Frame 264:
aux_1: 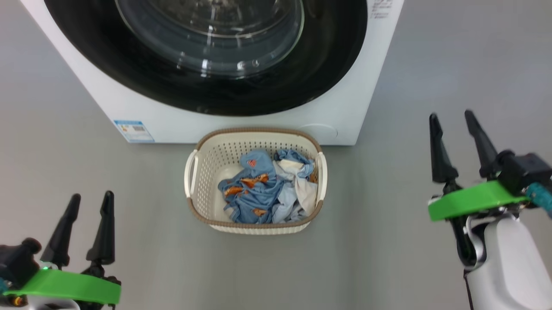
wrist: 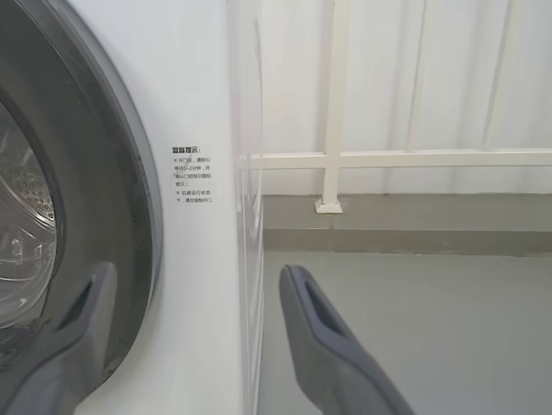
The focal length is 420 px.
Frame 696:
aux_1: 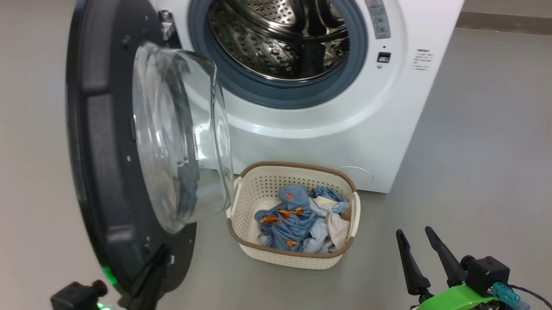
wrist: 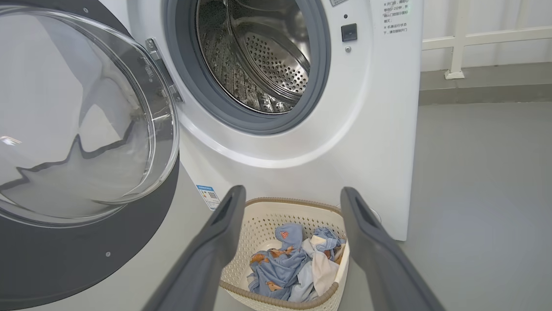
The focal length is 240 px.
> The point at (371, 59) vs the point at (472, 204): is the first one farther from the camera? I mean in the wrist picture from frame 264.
no
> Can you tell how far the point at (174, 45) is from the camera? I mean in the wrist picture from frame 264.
approx. 0.275 m
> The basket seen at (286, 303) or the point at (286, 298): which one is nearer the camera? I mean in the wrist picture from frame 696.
the basket seen at (286, 303)
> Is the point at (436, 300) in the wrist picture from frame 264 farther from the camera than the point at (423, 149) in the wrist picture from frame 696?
yes
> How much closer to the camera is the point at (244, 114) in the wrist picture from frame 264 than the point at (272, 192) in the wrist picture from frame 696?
0.255 m
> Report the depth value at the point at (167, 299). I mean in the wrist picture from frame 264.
approx. 0.360 m
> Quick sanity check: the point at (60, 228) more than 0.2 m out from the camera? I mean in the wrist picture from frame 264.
yes
